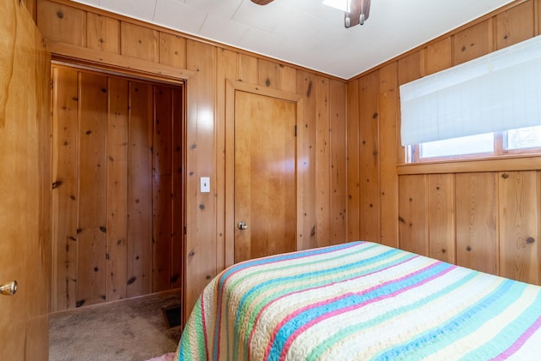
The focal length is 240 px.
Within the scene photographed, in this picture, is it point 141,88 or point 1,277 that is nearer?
point 1,277

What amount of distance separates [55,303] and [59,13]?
2497 mm

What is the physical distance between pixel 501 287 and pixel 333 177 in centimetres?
164

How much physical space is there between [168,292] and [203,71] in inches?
95.2

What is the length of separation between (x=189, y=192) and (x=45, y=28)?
1325mm

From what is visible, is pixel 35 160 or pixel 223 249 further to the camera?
pixel 223 249

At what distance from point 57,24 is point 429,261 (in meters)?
2.75

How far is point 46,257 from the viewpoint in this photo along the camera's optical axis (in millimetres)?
1400

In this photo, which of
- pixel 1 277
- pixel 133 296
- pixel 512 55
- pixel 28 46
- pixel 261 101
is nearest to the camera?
pixel 1 277

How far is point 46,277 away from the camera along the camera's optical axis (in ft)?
4.61

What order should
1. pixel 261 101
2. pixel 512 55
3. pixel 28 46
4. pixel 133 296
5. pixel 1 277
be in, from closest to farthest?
1. pixel 1 277
2. pixel 28 46
3. pixel 512 55
4. pixel 261 101
5. pixel 133 296

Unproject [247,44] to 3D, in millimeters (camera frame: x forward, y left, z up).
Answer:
(2043, 193, 1138)

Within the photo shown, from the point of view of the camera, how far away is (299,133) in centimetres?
244

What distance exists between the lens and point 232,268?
4.65 ft

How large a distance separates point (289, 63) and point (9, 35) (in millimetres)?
1928

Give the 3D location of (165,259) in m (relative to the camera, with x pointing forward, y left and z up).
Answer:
(2.85, 1.23, -0.92)

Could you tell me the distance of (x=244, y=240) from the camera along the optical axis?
7.00 feet

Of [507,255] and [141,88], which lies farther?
[141,88]

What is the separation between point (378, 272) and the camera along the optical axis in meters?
1.35

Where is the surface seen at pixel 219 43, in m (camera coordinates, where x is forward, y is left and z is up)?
(2.01, 0.42, 1.13)

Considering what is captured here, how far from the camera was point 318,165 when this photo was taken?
256cm

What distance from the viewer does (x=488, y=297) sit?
1083mm

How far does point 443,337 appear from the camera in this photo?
80 centimetres
